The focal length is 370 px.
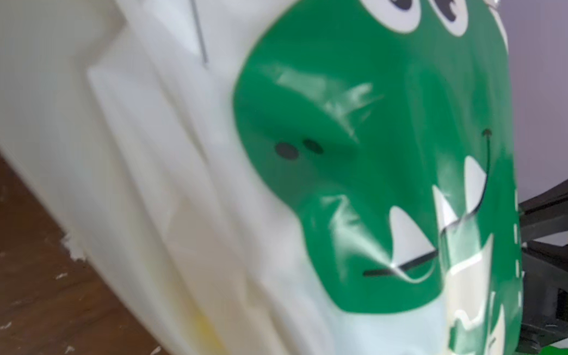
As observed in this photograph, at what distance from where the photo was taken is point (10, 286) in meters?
0.19

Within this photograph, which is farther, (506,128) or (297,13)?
(506,128)

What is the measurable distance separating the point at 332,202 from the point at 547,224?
0.471 feet

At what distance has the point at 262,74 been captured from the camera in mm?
73

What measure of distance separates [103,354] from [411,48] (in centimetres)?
20.4

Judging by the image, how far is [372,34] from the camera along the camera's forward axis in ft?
0.29

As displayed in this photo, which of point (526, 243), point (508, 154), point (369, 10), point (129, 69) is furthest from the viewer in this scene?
point (526, 243)

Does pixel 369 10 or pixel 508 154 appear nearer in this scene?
pixel 369 10

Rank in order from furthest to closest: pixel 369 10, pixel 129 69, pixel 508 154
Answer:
pixel 508 154 → pixel 369 10 → pixel 129 69

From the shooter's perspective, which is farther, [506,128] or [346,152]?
[506,128]

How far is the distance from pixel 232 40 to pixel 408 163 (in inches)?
1.82

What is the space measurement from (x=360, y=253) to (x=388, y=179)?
1.9 cm

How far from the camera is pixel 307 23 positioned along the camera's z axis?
0.08m

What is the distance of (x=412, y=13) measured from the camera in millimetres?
101

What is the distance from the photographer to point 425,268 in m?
0.09

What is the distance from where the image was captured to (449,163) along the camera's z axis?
4.07 inches

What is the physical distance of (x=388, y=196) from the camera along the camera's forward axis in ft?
0.27

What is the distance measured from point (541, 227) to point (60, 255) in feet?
0.77

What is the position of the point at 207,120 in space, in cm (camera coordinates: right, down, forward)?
(-1.2, -0.9, 7.0)

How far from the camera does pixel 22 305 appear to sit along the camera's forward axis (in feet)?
0.63

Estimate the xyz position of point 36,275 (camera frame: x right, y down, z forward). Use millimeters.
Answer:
(-110, 44, 196)

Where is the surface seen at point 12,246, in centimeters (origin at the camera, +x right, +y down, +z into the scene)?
(-11.6, 3.1, 19.3)
